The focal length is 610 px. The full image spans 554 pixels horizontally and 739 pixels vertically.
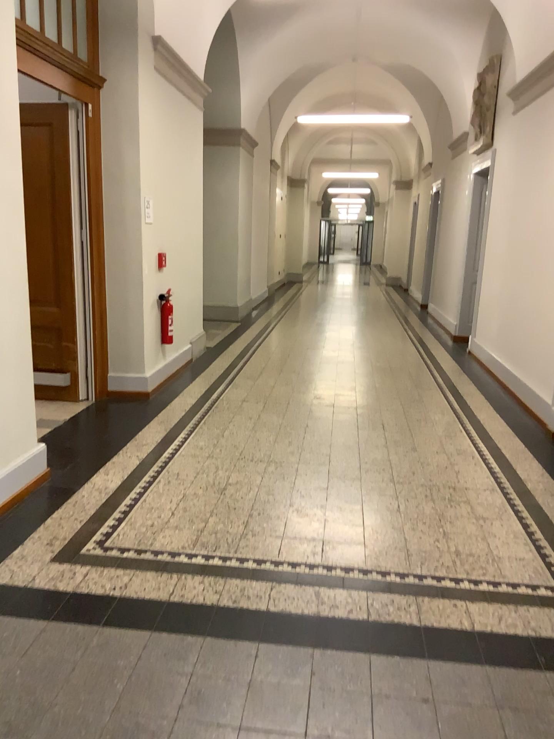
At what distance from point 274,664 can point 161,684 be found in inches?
15.3

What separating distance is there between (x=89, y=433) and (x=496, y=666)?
3151 millimetres

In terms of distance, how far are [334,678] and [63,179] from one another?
4.29m

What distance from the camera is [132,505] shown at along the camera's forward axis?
3.32 meters

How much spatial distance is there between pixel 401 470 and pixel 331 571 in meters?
1.34

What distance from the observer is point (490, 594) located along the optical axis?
8.48 ft

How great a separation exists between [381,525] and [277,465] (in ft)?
3.12

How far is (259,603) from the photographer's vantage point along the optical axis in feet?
8.13

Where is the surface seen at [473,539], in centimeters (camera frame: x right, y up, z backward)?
(99, -89, -307)

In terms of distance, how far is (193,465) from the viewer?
3.90 metres

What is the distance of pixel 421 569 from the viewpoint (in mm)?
2783

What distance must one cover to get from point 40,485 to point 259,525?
1.34 m

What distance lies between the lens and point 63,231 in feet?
16.3

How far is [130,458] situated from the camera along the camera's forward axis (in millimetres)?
3965

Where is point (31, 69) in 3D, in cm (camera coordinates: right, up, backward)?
(-155, 186, -390)

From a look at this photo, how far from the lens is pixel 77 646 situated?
7.19ft

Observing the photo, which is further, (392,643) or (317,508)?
(317,508)

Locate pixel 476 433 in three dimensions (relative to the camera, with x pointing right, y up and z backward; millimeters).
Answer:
(1528, -546, -4680)

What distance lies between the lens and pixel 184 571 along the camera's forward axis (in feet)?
8.84
